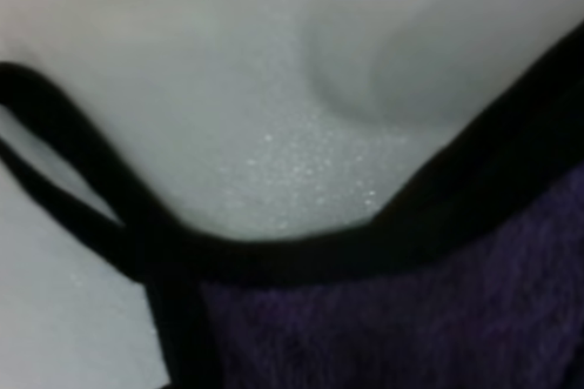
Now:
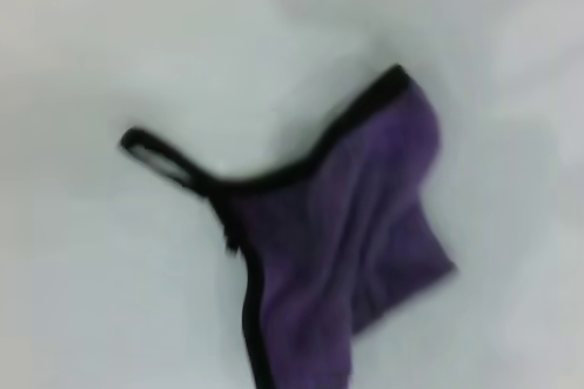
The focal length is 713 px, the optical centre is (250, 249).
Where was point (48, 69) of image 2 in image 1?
out of view
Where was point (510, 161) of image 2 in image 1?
out of view
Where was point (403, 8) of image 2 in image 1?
out of view
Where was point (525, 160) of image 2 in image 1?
out of view
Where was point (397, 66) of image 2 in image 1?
out of view
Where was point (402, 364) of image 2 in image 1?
out of view
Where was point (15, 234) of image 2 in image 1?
out of view
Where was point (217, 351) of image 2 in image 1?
out of view
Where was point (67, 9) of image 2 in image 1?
out of view
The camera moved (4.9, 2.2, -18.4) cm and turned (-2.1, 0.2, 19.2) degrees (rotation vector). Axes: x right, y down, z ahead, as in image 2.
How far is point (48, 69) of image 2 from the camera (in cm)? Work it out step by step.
Same point in image 1: out of view, so can't triangulate
Depth: about 29.9 cm
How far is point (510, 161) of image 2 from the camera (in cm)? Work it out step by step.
Same point in image 1: out of view, so can't triangulate
Depth: about 30.9 cm
